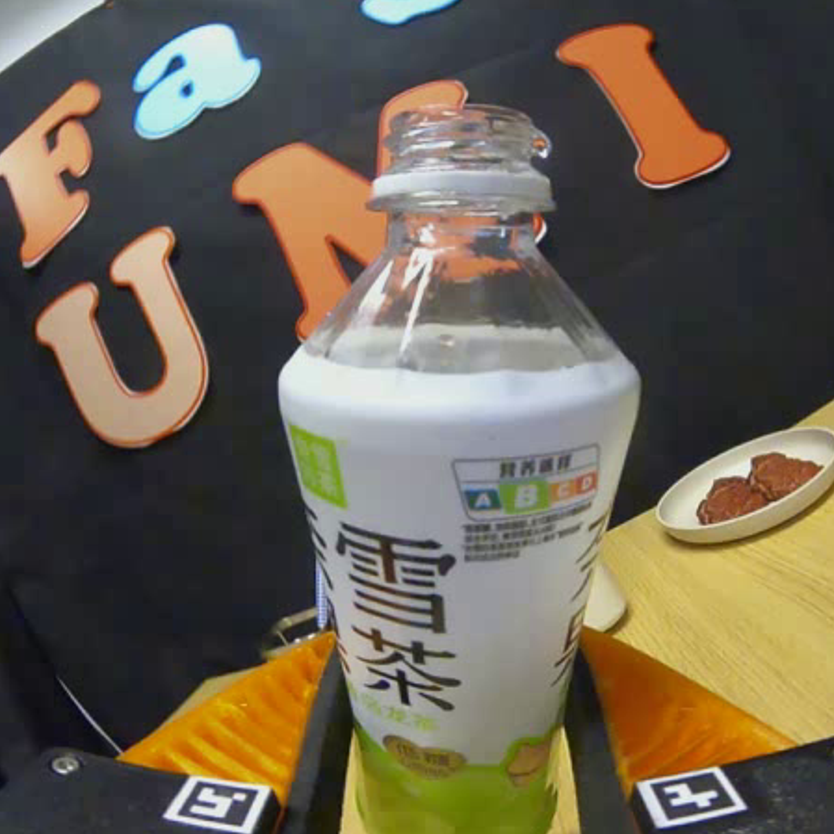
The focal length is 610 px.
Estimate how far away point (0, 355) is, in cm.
80.0
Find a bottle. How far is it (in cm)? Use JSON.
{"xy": [461, 381], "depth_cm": 7.9}
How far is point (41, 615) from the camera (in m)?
0.732
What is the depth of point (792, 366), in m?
0.752
